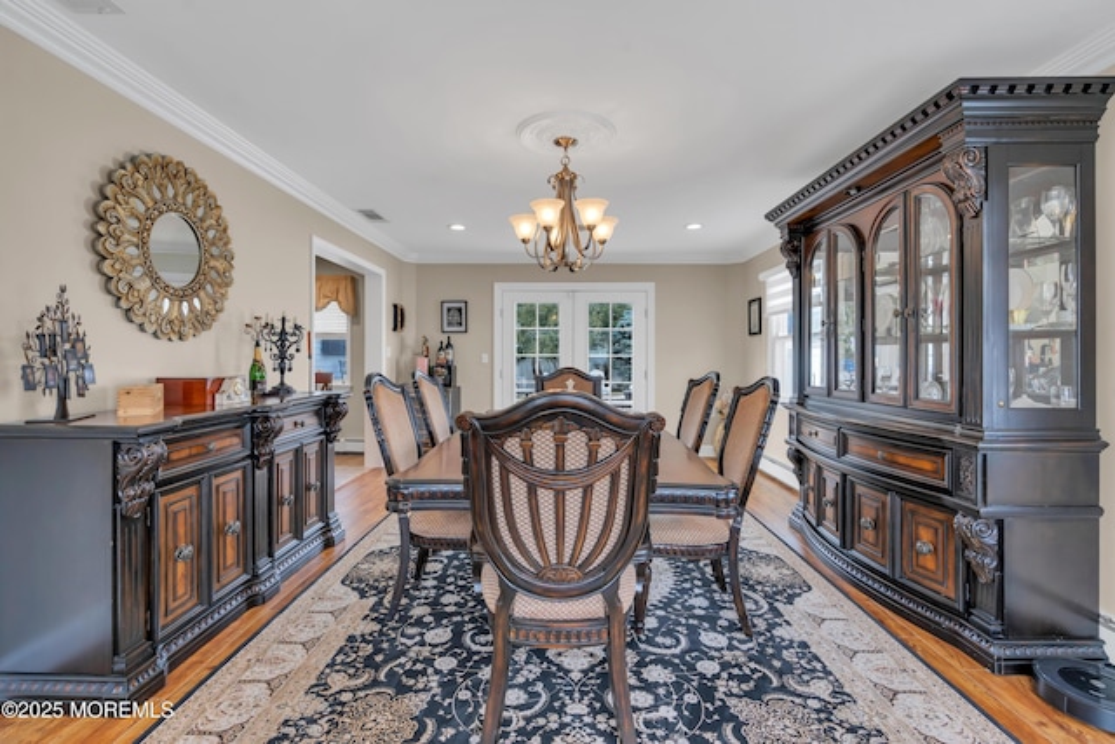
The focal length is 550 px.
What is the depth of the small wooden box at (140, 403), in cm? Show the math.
Opposite edges: (116, 400), (163, 400)
True size ~ 18.3 cm
Size in pixels = 163 - 116 = 47 px
Distance from the camera = focal length * true size / size in pixels = 550 * 18.3 / 47 = 214.1 cm
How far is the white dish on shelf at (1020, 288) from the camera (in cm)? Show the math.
Opposite edges: (1019, 267), (1019, 309)
True size ~ 16.1 cm
Size in pixels = 309 - 267 = 42 px
Distance from the camera = focal length * true size / size in pixels = 550 * 16.1 / 42 = 210.8 cm
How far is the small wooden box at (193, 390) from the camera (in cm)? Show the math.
Opposite edges: (155, 381), (222, 382)
True size ~ 30.7 cm
Size in pixels = sqrt((222 - 155)**2 + (382 - 381)**2) = 67 px
Distance from the camera = focal length * true size / size in pixels = 550 * 30.7 / 67 = 252.0 cm
